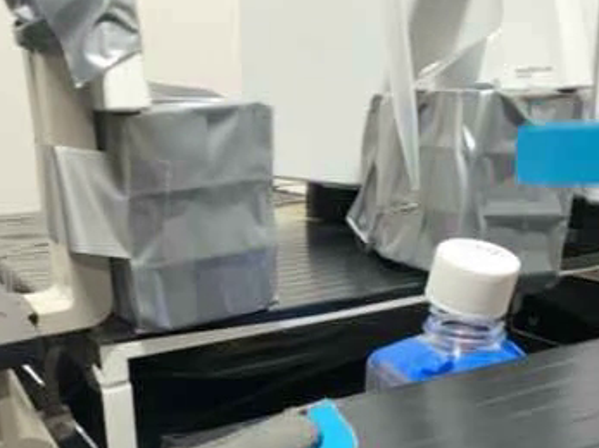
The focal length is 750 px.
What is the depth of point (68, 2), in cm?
32.9
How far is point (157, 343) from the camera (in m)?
0.393
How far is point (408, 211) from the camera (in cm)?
48.9
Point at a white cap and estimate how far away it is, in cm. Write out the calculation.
Position in the image: (473, 273)
Edge pixels: (432, 267), (512, 288)
Size in pixels = sqrt((512 - 432)**2 + (288 - 267)**2) = 83 px
Actual size ~ 3.8 cm
Depth = focal length * actual size / size in pixels = 750 * 3.8 / 83 = 34.3 cm
